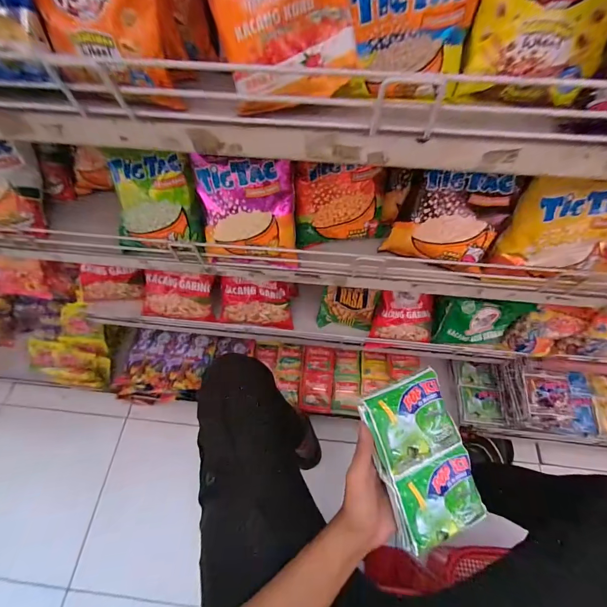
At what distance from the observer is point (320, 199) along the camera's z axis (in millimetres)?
385

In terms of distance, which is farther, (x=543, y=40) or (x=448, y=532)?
(x=448, y=532)

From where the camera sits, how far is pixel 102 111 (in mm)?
253

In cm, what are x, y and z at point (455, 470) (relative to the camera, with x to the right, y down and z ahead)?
(16.4, 18.1, 34.3)

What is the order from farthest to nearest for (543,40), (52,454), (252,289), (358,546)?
(52,454)
(252,289)
(358,546)
(543,40)

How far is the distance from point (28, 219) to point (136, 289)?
23.7 cm

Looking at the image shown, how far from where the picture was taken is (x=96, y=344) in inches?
32.93

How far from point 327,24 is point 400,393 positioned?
329mm

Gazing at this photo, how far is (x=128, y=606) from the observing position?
2.953ft

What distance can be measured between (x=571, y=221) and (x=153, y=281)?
647mm

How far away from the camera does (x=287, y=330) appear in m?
0.641

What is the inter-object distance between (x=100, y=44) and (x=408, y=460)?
43.8 cm

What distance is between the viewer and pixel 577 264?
14.43 inches

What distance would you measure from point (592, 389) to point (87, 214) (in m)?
1.119

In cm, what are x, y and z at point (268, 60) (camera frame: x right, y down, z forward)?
(-2.4, -16.6, 21.7)

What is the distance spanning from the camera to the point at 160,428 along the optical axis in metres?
1.044

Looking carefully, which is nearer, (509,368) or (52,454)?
(509,368)

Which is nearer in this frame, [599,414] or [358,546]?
[358,546]

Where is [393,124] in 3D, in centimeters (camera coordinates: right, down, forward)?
(6.6, -13.1, 23.4)

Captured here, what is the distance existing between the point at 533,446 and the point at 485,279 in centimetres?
76.5

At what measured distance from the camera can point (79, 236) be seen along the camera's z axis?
42.7 centimetres

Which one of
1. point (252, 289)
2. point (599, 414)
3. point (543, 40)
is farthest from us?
point (599, 414)

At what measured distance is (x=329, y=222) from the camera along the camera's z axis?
0.402 metres
